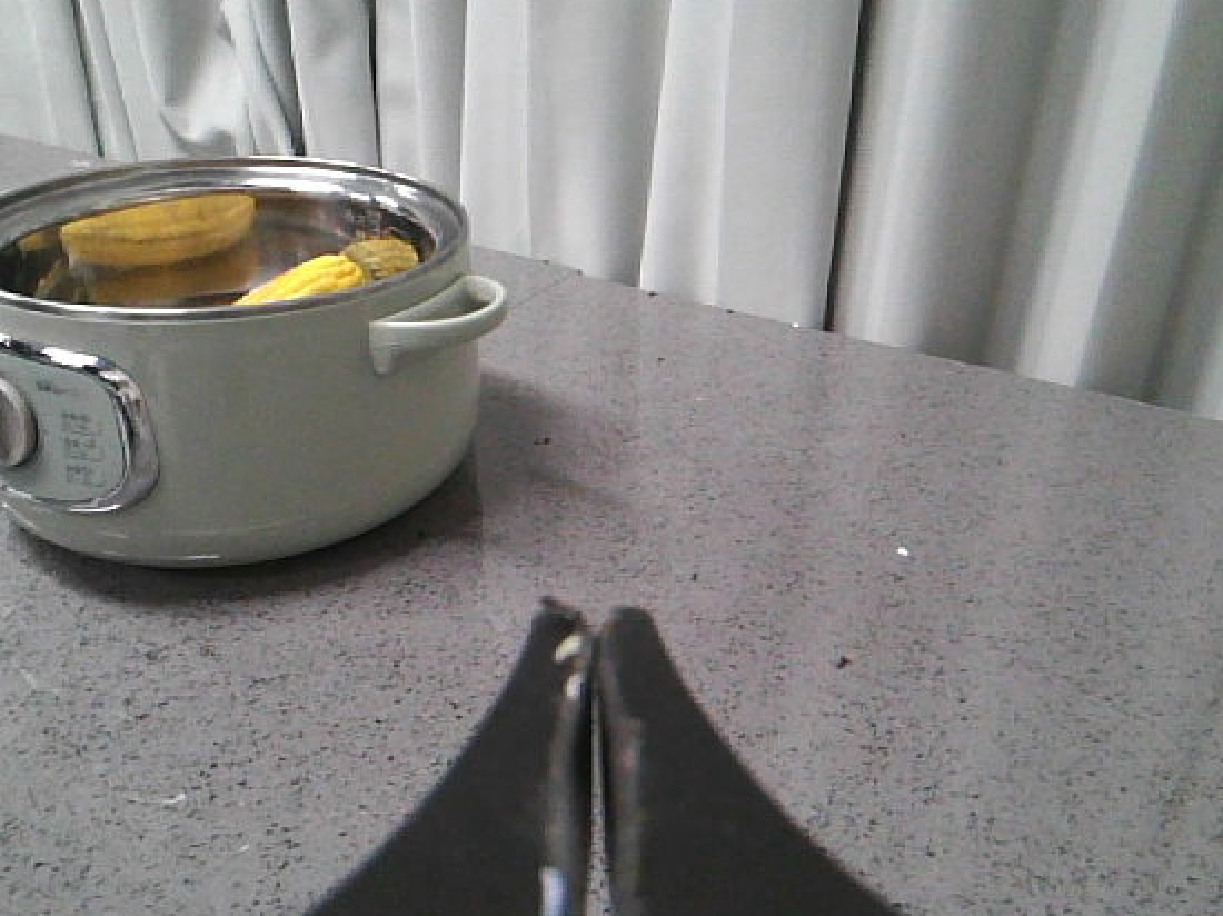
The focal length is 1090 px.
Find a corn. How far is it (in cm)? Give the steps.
Location: (327, 272)
Edges: (256, 287), (360, 266)
Apparent span = sqrt((360 - 256)**2 + (287 - 266)**2) = 106 px
True span ~ 6.0 cm
Distance from the camera = focal length * true span / apparent span = 1090 * 6.0 / 106 = 61.7 cm
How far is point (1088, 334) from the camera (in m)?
0.71
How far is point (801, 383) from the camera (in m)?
0.70
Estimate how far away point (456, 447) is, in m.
0.54
